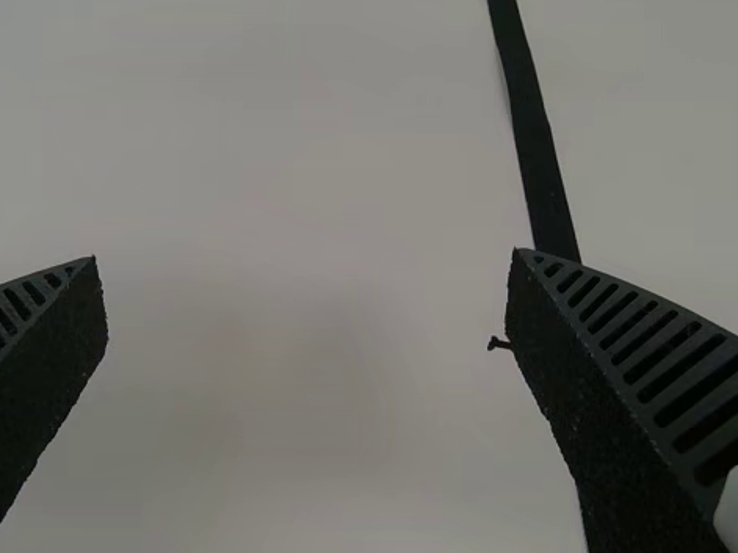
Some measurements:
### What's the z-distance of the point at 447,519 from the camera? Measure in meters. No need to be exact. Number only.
0.26

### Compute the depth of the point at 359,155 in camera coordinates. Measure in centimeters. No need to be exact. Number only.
39

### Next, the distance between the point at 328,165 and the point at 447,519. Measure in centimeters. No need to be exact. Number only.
22

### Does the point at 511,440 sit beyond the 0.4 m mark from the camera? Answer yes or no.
No.

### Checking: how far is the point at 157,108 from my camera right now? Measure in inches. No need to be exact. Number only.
16

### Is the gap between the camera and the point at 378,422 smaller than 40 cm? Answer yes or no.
Yes.

